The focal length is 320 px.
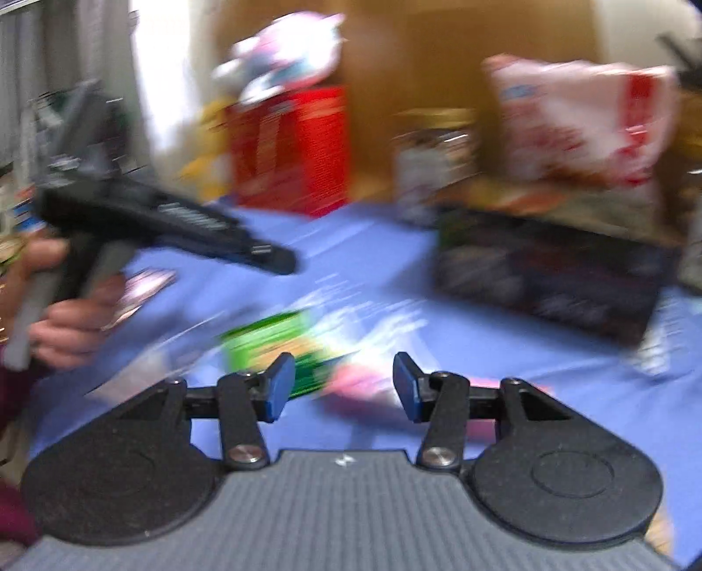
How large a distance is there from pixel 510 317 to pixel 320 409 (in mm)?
159

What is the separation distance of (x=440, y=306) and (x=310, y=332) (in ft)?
0.346

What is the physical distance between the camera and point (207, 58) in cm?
64.1

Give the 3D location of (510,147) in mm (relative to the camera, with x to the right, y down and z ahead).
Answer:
(204, -158, 331)

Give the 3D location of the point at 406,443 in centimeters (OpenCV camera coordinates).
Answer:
(3.5, 8.7, 15.7)

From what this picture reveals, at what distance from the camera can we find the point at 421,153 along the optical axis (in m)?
0.369

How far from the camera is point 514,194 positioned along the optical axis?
258 millimetres

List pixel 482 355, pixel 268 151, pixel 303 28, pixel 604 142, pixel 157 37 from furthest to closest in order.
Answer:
1. pixel 157 37
2. pixel 268 151
3. pixel 303 28
4. pixel 604 142
5. pixel 482 355

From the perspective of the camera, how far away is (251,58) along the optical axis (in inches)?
15.49

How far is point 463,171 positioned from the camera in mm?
363

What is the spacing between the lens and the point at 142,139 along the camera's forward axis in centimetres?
74.7

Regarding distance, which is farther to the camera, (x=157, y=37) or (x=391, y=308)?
(x=157, y=37)

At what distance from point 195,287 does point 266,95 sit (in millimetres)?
284

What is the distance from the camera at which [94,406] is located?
192mm

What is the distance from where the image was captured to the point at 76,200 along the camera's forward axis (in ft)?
0.435

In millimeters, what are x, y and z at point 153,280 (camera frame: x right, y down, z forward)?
(-226, 1, 349)

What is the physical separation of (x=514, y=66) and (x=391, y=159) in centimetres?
25.2

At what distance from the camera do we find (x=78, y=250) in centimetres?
15.7

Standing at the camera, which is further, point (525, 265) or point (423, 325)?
point (423, 325)

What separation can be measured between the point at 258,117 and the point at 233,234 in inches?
14.32

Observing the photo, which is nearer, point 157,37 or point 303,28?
point 303,28

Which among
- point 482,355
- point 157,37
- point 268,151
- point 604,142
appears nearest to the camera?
point 482,355

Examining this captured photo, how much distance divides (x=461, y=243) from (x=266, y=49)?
38.3cm
